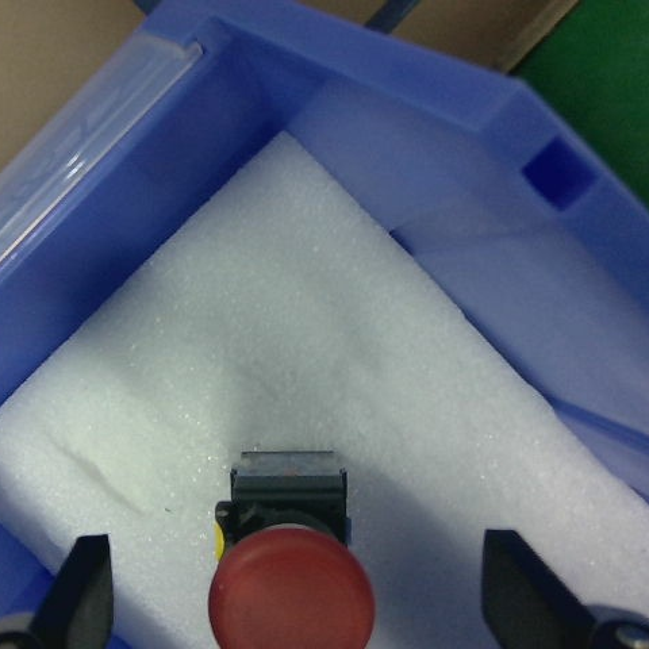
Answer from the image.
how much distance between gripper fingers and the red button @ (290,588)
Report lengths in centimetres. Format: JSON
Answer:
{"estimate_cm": 1.8}
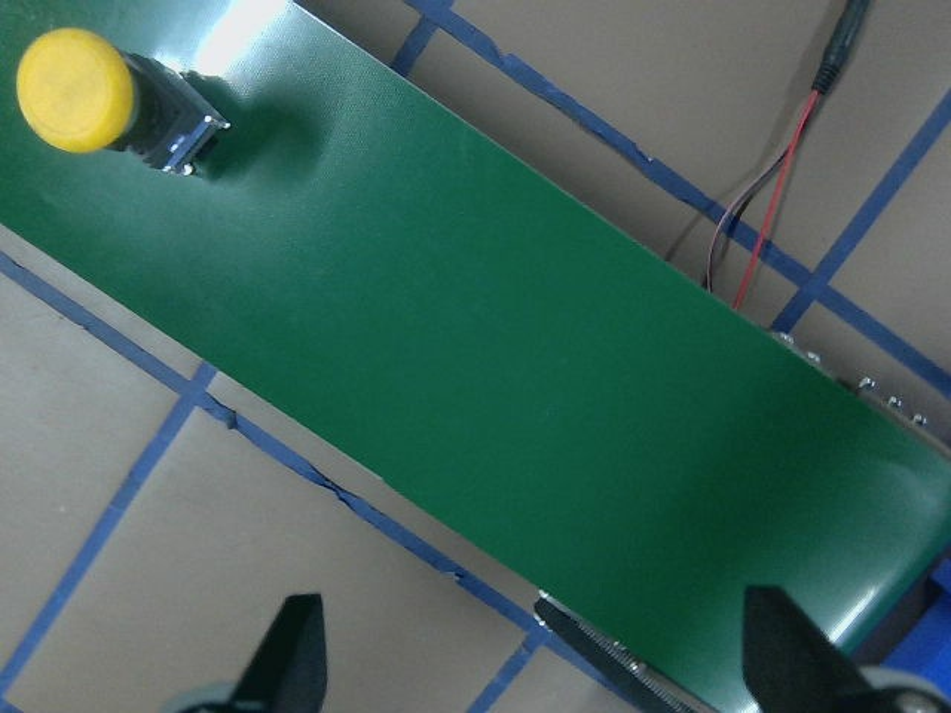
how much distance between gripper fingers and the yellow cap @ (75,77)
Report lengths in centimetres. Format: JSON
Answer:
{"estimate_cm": 23.7}
